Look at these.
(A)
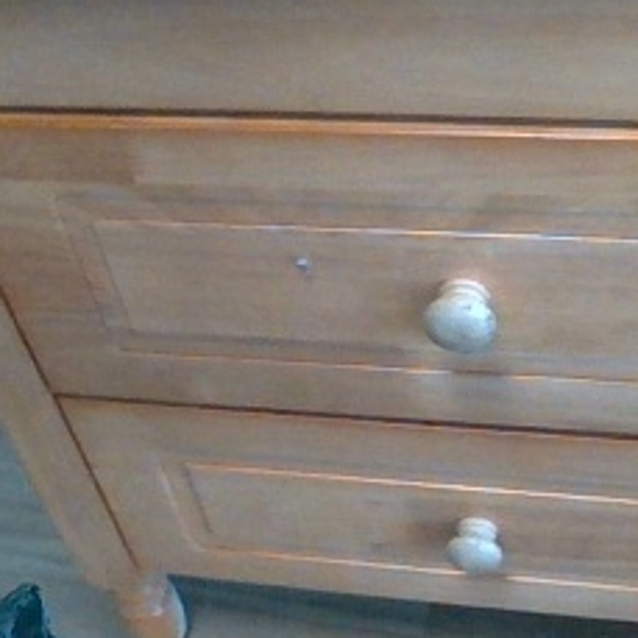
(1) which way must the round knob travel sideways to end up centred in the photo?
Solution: left
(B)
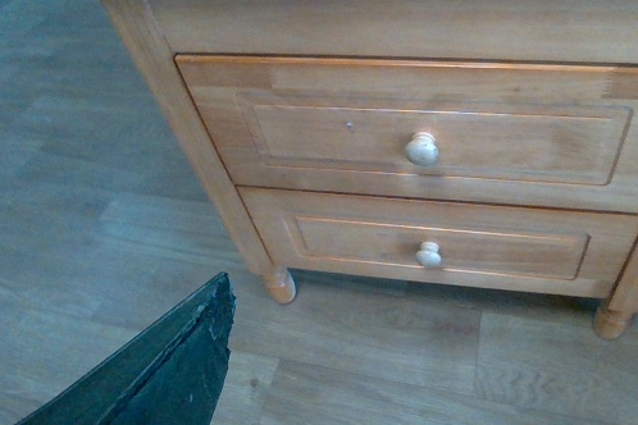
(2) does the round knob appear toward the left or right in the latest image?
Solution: right
